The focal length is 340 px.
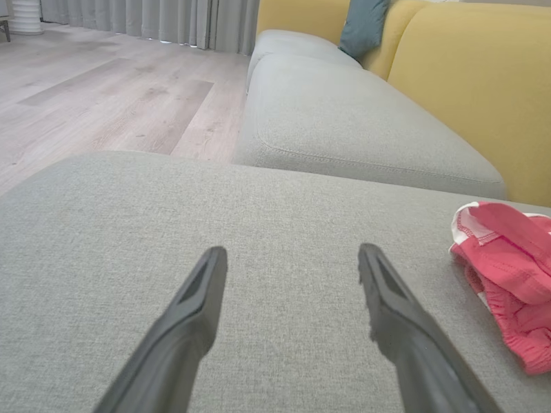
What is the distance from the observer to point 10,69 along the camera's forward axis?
6.201ft

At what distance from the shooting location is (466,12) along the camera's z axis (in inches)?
42.51

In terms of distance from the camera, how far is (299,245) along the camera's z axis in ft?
0.984

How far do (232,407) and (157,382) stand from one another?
0.458 ft

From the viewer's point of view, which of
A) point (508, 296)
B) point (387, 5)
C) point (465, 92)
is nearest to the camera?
point (508, 296)

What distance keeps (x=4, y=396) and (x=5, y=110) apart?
5.348 feet

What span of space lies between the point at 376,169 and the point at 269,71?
0.659m

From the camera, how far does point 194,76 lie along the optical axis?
2390 mm

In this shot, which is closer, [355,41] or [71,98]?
[71,98]

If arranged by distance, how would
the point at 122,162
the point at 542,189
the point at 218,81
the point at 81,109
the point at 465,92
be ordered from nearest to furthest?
the point at 122,162, the point at 542,189, the point at 465,92, the point at 81,109, the point at 218,81

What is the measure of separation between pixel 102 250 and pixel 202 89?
6.688 ft

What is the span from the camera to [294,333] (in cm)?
22.0

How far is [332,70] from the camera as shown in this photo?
124.1 centimetres

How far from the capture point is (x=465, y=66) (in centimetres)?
97.7

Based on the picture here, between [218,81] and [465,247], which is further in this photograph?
[218,81]

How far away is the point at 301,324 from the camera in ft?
0.744

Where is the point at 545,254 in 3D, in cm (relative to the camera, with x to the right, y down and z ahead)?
(18.9, 3.3, 22.2)

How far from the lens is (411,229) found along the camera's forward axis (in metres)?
0.350

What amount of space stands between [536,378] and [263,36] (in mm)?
2507

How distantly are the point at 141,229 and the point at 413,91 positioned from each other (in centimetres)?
126.5

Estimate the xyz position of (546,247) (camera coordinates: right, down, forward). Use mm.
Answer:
(190, 29, 223)

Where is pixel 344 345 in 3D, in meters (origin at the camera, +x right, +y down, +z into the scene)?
(0.046, 0.092, 0.216)

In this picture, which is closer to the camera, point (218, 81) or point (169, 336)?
point (169, 336)
